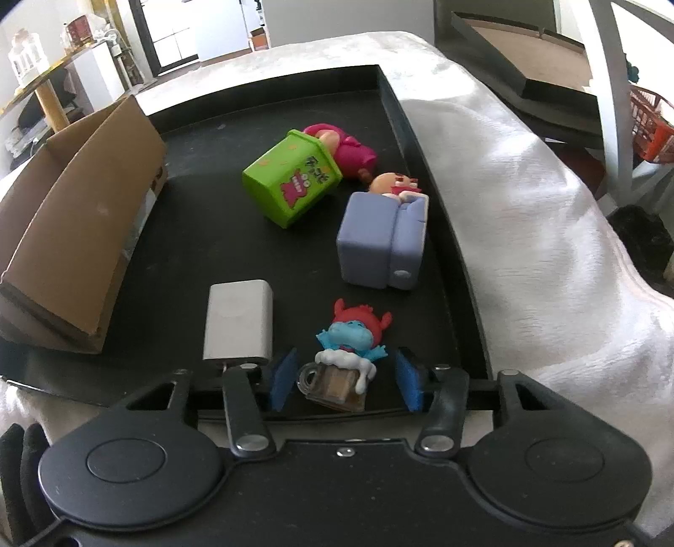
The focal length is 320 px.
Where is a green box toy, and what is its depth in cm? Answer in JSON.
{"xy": [291, 177], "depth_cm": 17.7}
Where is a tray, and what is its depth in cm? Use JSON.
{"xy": [207, 234], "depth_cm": 20.9}
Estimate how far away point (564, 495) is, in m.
0.03
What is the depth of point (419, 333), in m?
0.16
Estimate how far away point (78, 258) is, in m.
0.13
